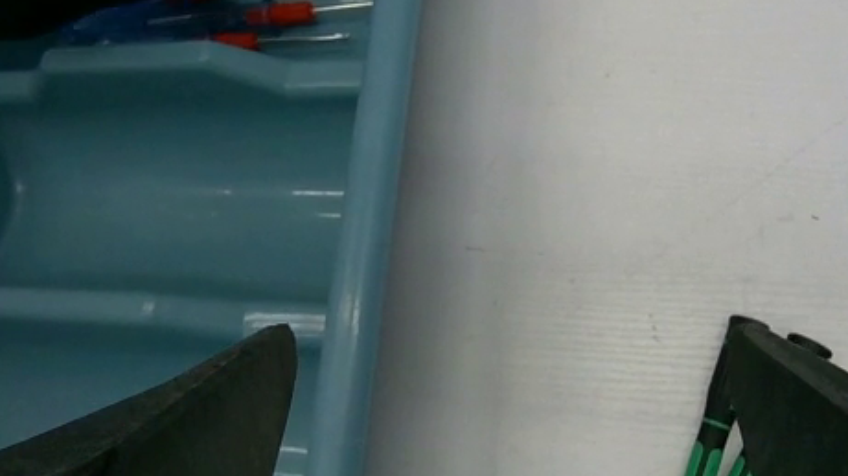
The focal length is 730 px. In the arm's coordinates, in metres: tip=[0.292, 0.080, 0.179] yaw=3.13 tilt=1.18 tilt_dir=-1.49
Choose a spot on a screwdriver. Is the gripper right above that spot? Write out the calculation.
Screwdriver: pixel (701, 471)
Where the gripper would land: (596, 417)
Gap right in the image ≈ 0.044 m
Gap up in the image ≈ -0.023 m
Image right, in the arm's axes = (cos(yaw), sin(yaw)) = (cos(3.13), sin(3.13)) = (-1.000, 0.012)
Image up, in the arm's axes = (-sin(yaw), cos(yaw)) = (-0.012, -1.000)
Move = gap right × image right + gap up × image up = 0.044 × (-1.000, 0.012) + (-0.023) × (-0.012, -1.000) = (-0.044, 0.024) m
Target = tip + move = (0.292, 0.080) + (-0.044, 0.024) = (0.248, 0.104) m
Length of the move = √((-0.044)² + 0.024²) = 0.050 m
Lined up (within 0.02 m)? 0.050 ≥ 0.02, so no
